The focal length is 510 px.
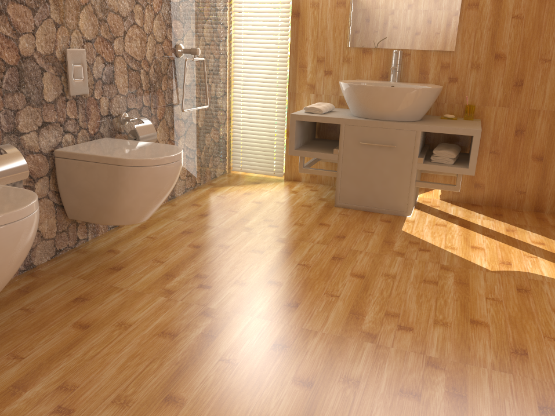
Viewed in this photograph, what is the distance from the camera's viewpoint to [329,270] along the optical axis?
7.78ft

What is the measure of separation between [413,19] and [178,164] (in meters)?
1.95

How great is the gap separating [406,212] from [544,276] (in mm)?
937

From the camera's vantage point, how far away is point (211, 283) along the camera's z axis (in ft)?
7.25

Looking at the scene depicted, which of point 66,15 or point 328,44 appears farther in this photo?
point 328,44

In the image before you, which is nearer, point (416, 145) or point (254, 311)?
point (254, 311)

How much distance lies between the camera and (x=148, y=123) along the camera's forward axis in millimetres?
2698

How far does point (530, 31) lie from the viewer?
3105mm

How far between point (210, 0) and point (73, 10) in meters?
1.32

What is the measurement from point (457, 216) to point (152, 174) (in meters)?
1.96

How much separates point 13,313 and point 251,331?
894 mm

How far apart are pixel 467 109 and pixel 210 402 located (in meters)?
2.55

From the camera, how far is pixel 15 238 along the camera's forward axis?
149 centimetres

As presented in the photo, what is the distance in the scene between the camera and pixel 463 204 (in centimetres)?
348

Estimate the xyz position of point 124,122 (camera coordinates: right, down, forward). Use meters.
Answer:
(-0.80, -0.45, 2.68)

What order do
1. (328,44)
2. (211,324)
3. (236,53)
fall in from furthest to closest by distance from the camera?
1. (236,53)
2. (328,44)
3. (211,324)

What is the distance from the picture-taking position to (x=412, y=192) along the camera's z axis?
10.2 feet

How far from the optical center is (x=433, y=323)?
1.95 metres

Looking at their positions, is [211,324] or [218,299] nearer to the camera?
[211,324]

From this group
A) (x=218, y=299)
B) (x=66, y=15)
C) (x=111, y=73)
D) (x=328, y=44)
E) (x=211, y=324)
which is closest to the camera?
(x=211, y=324)

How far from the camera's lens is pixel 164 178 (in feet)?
7.32

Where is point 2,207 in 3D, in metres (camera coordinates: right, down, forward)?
(-0.79, 0.00, 1.49)

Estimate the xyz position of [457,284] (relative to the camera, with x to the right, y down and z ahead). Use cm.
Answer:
(80, 34, 228)
